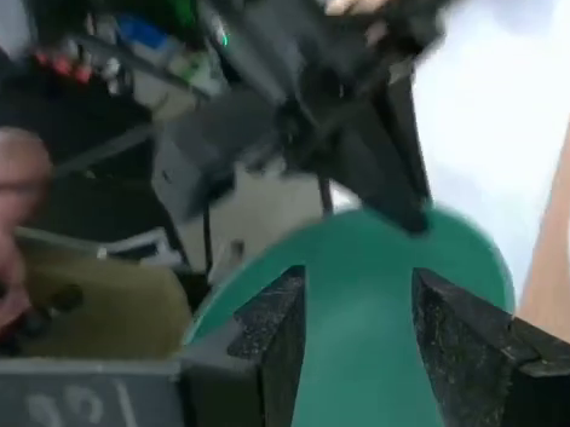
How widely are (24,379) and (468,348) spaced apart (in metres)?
0.066

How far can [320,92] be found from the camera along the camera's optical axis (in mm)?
165

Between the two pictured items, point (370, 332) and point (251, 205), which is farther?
point (251, 205)

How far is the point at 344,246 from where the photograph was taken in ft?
0.726

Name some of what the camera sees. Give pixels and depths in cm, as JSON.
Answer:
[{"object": "green bowl", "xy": [355, 312], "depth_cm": 22.9}]

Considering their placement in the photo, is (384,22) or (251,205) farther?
(251,205)

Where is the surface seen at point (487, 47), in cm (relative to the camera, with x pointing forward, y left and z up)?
(47.9, -25.9, 21.3)

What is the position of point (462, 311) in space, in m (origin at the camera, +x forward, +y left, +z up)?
(0.075, -0.035, -0.019)

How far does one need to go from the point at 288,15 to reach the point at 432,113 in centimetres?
41.4

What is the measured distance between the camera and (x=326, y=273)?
227 mm

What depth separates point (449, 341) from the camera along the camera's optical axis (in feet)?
0.255

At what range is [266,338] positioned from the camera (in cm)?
6.6

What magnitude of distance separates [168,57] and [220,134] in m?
2.680

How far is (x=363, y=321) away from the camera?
0.746ft

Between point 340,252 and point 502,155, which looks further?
point 502,155

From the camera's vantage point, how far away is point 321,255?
22.3cm

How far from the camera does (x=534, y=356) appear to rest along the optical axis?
0.186ft
